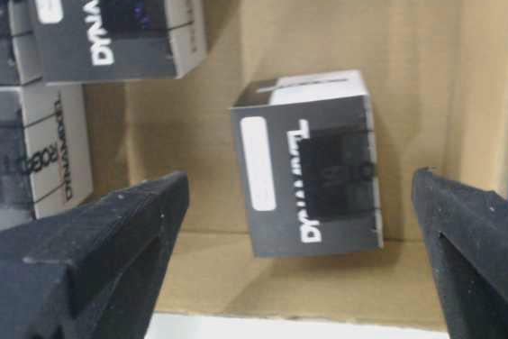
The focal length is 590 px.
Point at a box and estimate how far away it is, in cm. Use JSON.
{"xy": [117, 14], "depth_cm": 20.0}
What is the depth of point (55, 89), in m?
0.232
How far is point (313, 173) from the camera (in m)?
0.211
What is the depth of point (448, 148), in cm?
25.4
